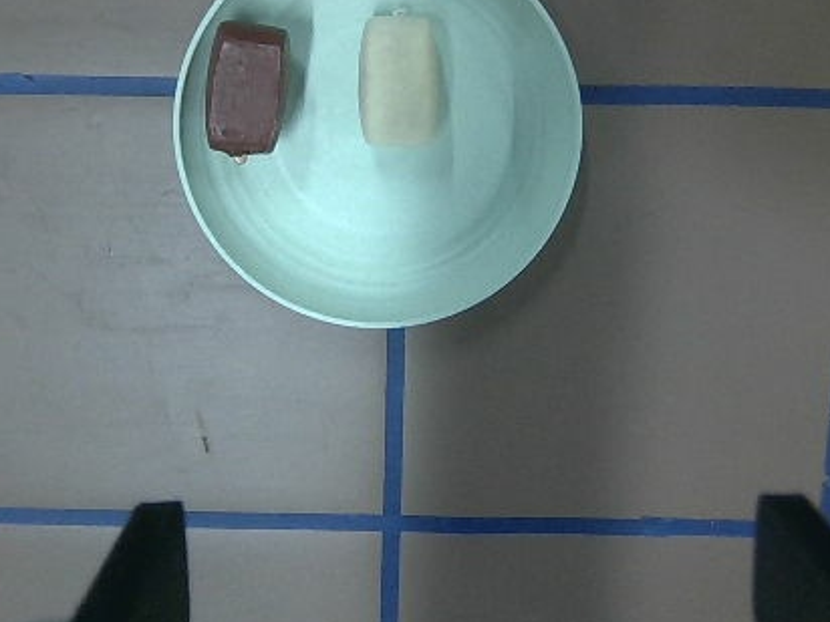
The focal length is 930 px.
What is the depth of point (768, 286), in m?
0.492
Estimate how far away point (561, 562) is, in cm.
51.9
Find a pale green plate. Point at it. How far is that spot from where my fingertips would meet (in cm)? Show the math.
Where the fingertips would meet: pixel (464, 520), depth ~ 16.0 cm
Pale green plate: pixel (361, 234), depth ~ 48.5 cm
Ahead = object depth - fingertip depth = 48.5 - 16.0 = 32.5 cm
Right of the fingertips ~ -3.0 cm
Down from the fingertips ~ -3.1 cm
Total distance = sqrt(ahead**2 + right**2 + down**2) = sqrt(32.5**2 + (-3.0)**2 + (-3.1)**2) = 32.8 cm
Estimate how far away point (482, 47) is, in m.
0.469
